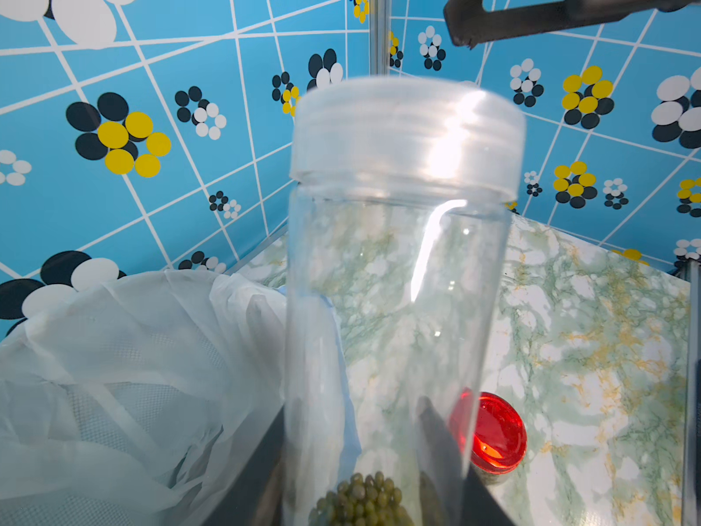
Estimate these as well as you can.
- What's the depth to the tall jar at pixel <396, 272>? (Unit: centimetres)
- 5.4 cm
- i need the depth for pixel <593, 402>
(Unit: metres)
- 0.426 m
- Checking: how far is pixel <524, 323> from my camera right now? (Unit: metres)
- 0.504 m
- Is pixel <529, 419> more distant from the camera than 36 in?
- no
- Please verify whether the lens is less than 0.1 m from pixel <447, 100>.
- yes
